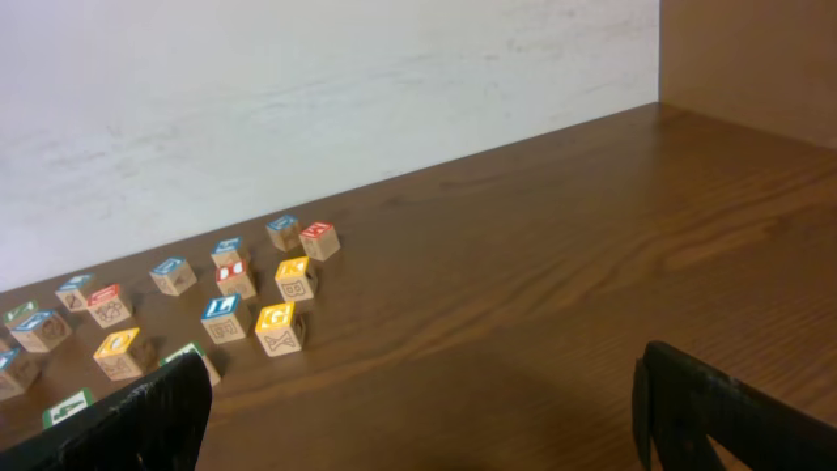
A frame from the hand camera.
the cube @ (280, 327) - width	3.7 cm
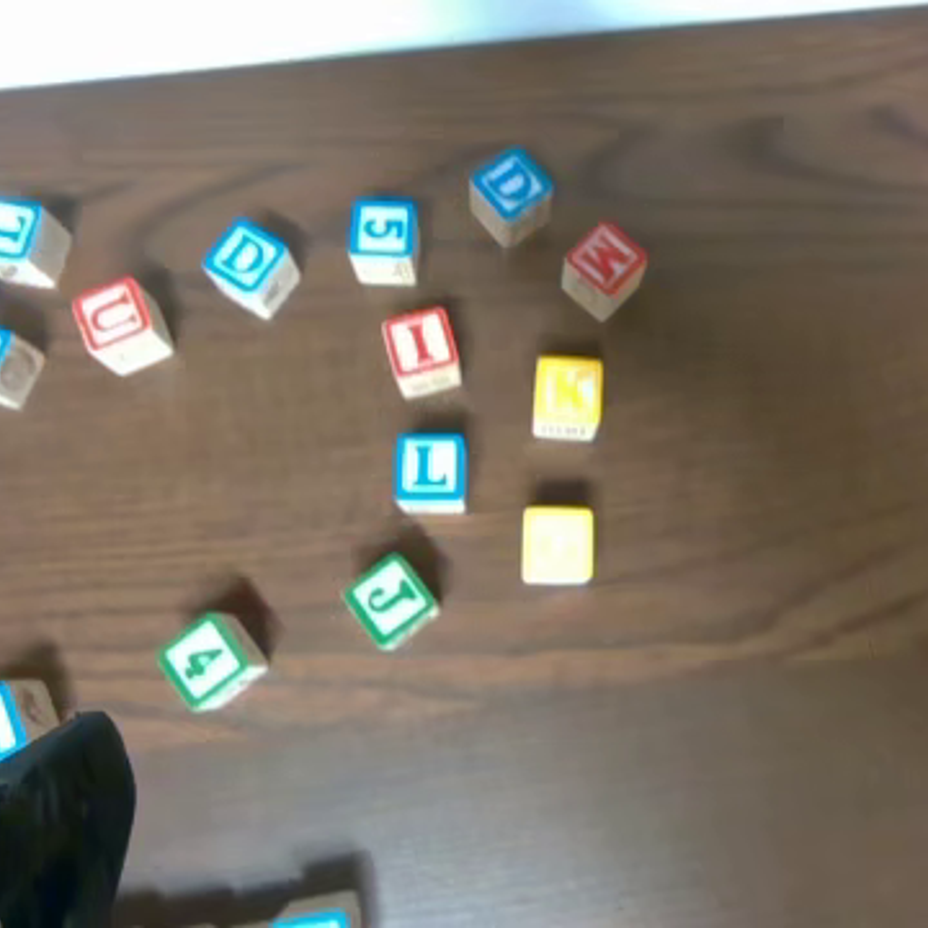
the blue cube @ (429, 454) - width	3.2 cm
